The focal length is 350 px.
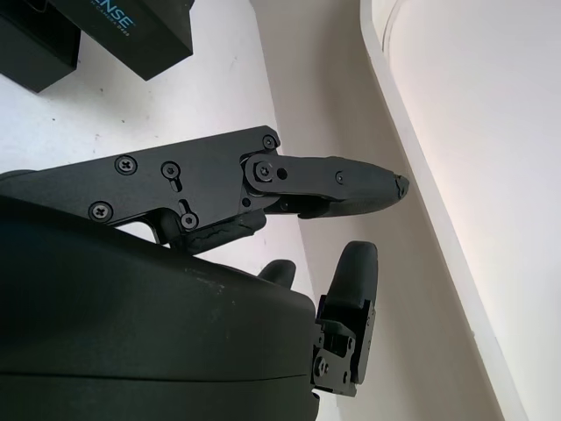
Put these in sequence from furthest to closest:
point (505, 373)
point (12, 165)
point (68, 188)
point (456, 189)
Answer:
point (456, 189), point (505, 373), point (12, 165), point (68, 188)

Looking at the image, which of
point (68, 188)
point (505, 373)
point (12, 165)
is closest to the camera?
point (68, 188)

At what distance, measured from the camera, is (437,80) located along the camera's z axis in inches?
27.21

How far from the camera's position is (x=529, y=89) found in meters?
0.61

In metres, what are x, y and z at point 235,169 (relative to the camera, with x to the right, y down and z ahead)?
(-0.014, -0.011, 0.089)

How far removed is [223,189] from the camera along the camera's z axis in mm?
86

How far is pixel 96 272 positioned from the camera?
0.05 metres

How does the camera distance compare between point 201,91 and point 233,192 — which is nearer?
point 233,192

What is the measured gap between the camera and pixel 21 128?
20.4 cm

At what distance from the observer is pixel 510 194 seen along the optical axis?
0.59 metres

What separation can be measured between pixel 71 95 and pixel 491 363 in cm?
55.7

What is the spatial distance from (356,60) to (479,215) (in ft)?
1.30

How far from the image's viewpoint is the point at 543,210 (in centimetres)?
57.0

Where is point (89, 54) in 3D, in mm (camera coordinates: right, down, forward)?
(-160, -126, 276)

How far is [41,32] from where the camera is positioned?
0.19m

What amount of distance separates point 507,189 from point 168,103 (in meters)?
0.56

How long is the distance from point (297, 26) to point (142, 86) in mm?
570

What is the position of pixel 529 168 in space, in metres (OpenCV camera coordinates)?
(0.416, -0.073, 0.590)

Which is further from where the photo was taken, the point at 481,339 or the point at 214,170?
the point at 481,339

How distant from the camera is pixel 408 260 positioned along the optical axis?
1.887 ft

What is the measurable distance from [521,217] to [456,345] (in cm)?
24.9

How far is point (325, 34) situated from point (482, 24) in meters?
0.31

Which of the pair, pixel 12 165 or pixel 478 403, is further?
pixel 478 403
